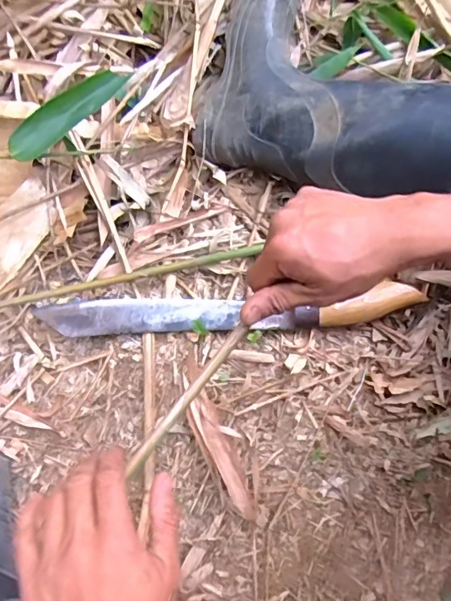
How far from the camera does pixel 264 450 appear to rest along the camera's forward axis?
20.63 inches

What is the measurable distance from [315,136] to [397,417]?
33.2 centimetres

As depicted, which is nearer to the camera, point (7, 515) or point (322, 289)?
point (322, 289)

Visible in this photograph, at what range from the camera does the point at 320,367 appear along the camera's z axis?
54.1 centimetres

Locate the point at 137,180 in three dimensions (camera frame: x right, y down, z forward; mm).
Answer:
(-116, -159, 628)

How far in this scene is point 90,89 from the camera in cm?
54.0

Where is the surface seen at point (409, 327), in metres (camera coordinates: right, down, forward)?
(0.220, 0.032, 0.565)

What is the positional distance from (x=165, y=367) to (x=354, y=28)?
0.52 metres

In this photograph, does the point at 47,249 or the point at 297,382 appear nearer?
the point at 297,382

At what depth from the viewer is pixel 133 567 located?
0.982 feet

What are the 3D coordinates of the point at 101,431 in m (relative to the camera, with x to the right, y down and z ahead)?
(-0.144, 0.153, 0.565)

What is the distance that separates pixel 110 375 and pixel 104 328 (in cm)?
5.7

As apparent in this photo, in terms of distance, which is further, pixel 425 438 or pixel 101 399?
pixel 101 399

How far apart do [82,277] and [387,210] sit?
0.41m

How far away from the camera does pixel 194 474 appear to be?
20.90 inches

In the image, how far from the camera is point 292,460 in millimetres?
517

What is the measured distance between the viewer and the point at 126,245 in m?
0.59

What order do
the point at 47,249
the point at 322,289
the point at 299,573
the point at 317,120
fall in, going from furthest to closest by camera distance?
the point at 47,249
the point at 317,120
the point at 299,573
the point at 322,289

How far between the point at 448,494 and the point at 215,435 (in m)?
0.25

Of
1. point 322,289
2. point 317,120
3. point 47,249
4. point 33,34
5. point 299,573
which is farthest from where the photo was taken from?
point 33,34

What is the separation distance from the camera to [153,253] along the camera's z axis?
1.945 ft

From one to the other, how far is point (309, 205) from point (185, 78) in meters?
0.38

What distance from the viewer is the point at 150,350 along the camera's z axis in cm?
56.8
